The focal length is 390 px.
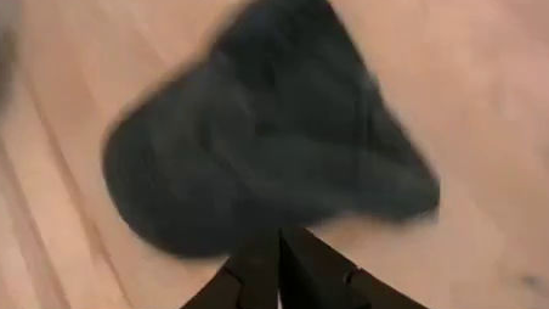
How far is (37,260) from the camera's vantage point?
29.9 cm

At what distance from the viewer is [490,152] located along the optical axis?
26.1 cm

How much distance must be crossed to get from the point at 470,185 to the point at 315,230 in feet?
0.332

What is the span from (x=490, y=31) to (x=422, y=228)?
140 mm

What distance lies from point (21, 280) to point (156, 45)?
224 millimetres

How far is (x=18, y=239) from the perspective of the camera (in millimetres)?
306

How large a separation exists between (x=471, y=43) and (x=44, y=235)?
1.153 ft

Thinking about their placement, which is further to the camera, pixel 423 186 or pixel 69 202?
pixel 69 202

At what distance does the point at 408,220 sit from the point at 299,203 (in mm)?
70

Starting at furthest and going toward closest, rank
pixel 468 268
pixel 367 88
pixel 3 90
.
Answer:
pixel 3 90
pixel 367 88
pixel 468 268

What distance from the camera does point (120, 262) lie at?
11.27 inches

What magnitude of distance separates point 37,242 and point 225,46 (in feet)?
0.722

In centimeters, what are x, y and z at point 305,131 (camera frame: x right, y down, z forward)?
(2.0, -1.5, 27.0)

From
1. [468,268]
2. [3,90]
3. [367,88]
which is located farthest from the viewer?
[3,90]

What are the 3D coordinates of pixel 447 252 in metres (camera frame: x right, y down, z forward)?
(0.106, 0.061, 0.251)

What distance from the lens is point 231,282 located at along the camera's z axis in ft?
0.219

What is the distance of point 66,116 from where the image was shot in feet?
1.071

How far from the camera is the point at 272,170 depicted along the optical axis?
268 mm

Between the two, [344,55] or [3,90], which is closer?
[344,55]

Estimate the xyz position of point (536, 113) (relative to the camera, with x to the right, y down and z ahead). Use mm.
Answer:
(162, -25, 261)

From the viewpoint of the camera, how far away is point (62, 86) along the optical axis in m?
0.335

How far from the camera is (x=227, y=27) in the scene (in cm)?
30.3
